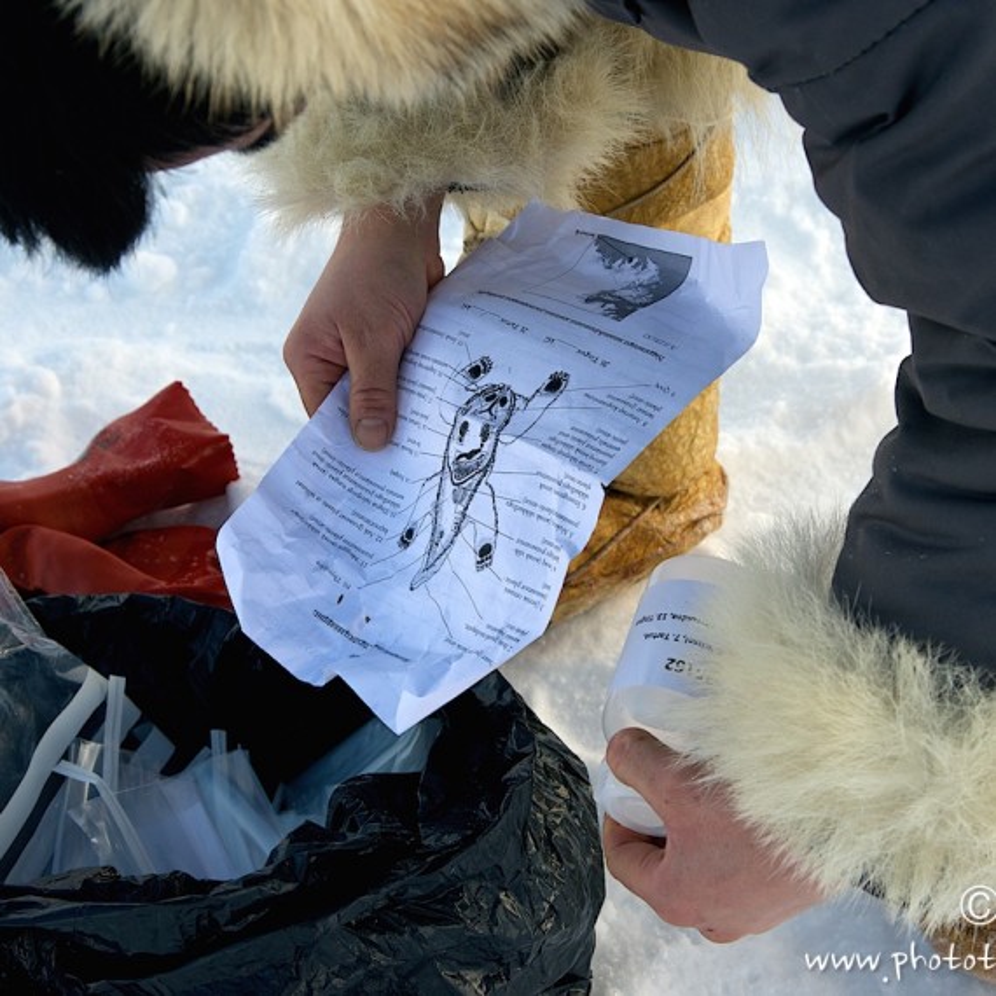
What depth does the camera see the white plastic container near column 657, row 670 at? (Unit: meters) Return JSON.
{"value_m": 0.905}

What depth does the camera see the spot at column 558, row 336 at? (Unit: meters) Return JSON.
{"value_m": 0.995}

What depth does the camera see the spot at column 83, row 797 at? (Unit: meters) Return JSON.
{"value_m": 0.914}

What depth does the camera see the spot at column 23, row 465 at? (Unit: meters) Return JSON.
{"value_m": 1.352}

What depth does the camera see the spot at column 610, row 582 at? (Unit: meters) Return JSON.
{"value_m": 1.237}

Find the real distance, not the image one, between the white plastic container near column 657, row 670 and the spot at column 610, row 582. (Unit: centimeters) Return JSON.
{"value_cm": 33.3}

